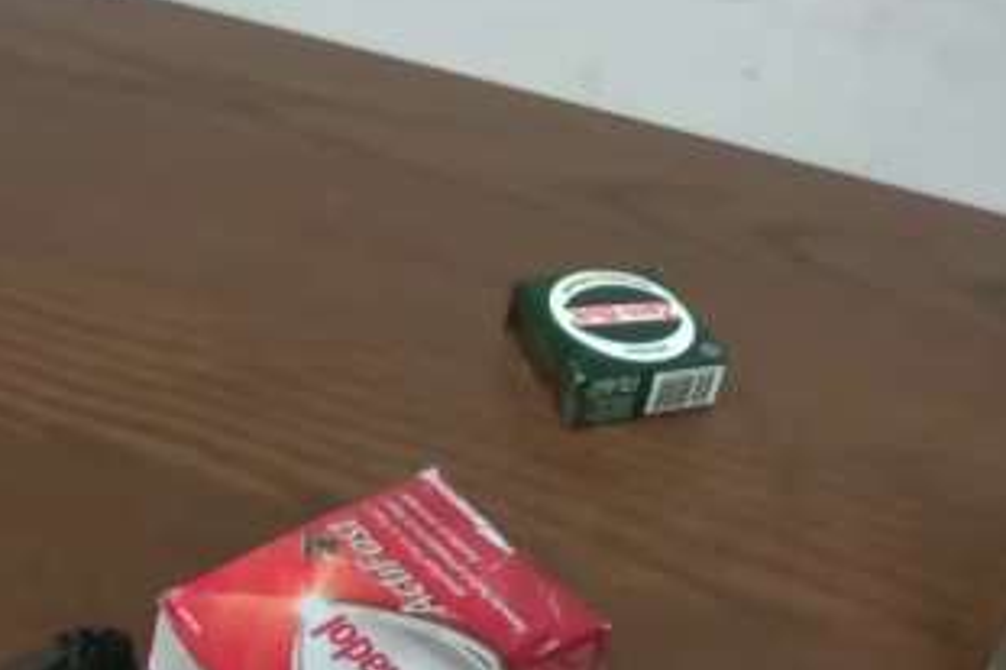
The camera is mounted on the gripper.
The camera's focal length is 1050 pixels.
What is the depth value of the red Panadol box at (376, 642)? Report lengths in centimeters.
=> 24.1 centimeters
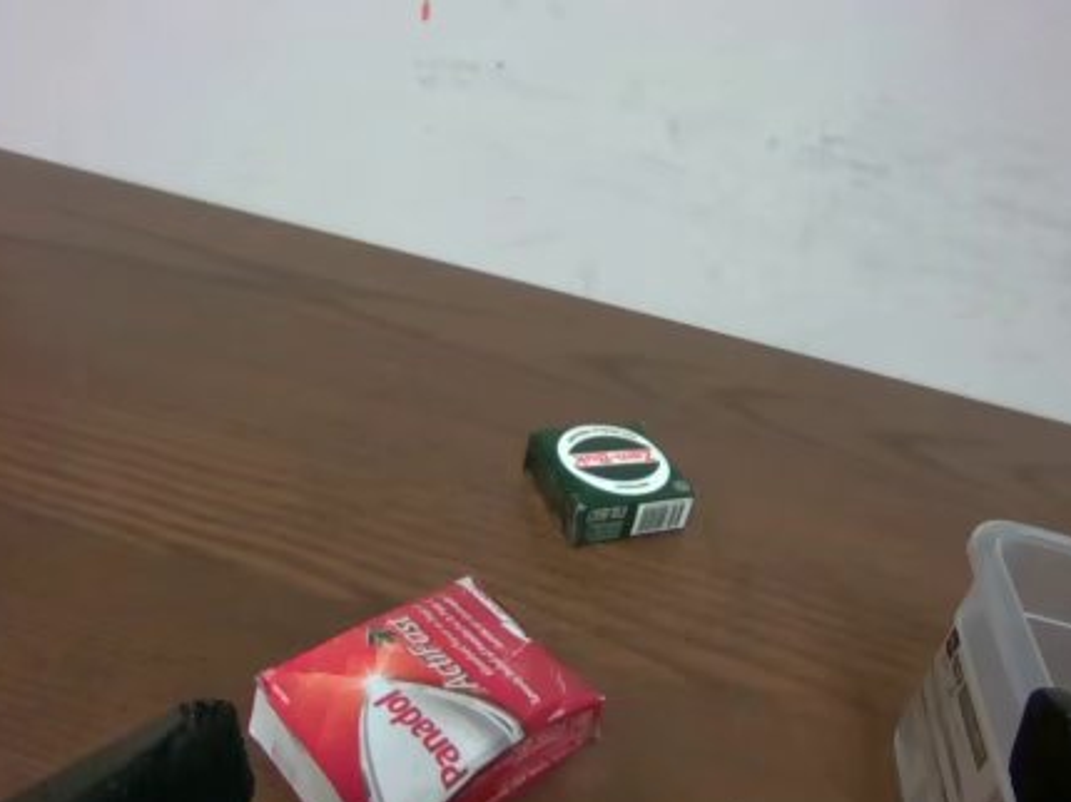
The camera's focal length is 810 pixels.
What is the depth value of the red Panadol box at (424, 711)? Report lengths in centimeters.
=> 24.1 centimeters
